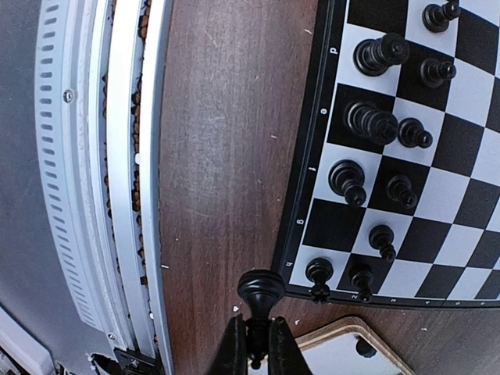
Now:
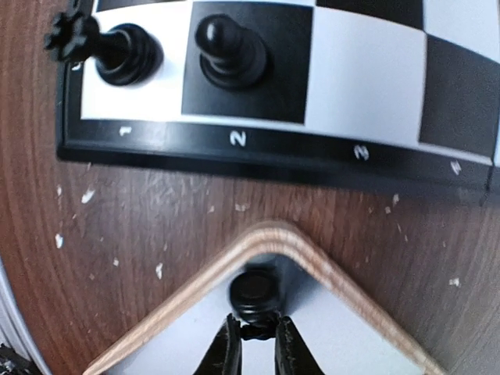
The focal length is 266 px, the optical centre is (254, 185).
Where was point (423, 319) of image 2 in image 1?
[406, 342]
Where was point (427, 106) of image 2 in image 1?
[422, 286]
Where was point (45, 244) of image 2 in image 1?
[222, 308]
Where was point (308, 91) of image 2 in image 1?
[382, 285]
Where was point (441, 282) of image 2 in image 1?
[417, 329]
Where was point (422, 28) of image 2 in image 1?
[432, 262]
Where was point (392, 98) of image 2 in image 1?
[409, 285]
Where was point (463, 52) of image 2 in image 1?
[447, 267]
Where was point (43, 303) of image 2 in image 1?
[201, 332]
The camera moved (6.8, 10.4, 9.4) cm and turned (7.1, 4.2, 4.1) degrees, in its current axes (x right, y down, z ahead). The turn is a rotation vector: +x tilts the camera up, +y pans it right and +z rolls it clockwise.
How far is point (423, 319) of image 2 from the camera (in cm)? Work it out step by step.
In image 1: (406, 342)
Lens distortion: too large to triangulate
Depth ≈ 9.4 cm
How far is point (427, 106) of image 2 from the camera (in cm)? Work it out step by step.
In image 1: (422, 286)
Lens distortion: too large to triangulate
Depth ≈ 5.9 cm
